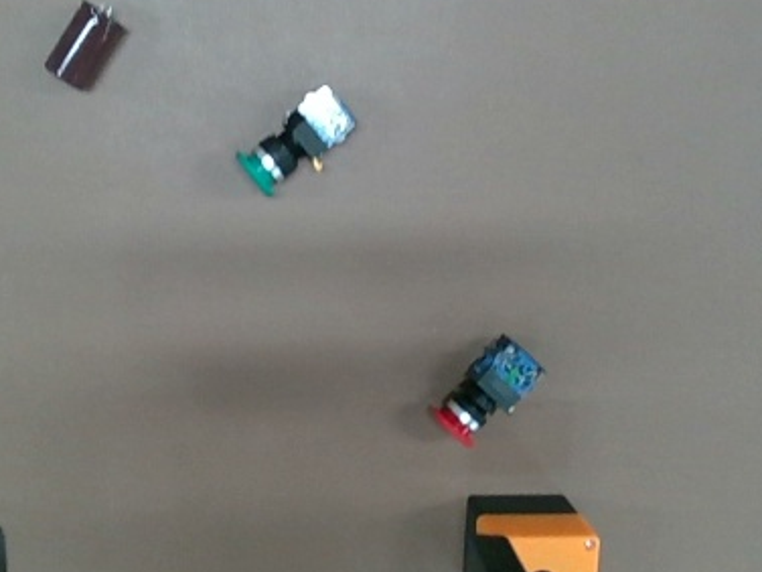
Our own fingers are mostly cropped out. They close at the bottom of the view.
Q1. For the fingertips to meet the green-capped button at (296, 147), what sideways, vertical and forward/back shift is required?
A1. To get to the green-capped button at (296, 147): 1.6 centimeters right, 9.5 centimeters up and 36.6 centimeters forward.

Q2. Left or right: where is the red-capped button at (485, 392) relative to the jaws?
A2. Right for the red-capped button at (485, 392).

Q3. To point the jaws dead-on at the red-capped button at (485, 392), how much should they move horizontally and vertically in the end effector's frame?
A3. In the end effector's frame, pointing the fingers straight at the red-capped button at (485, 392) calls for a shift of 14.8 centimeters right and 7.5 centimeters down.

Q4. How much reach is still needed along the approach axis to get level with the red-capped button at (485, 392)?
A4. About 38.0 centimeters along the axis.

